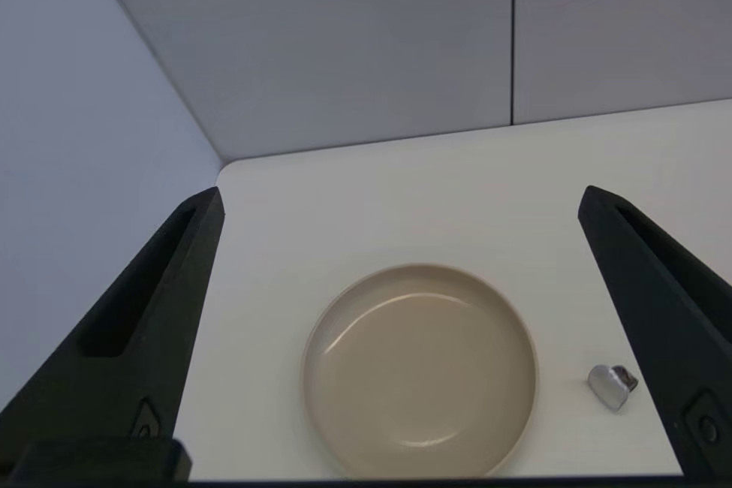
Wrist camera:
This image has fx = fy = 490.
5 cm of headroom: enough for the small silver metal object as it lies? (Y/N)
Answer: Y.
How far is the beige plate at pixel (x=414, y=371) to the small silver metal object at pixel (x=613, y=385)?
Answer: It's about 16.9 cm.
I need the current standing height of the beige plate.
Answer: It stands 2.2 cm high.
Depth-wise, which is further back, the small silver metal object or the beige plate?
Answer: The beige plate is the more distant one.
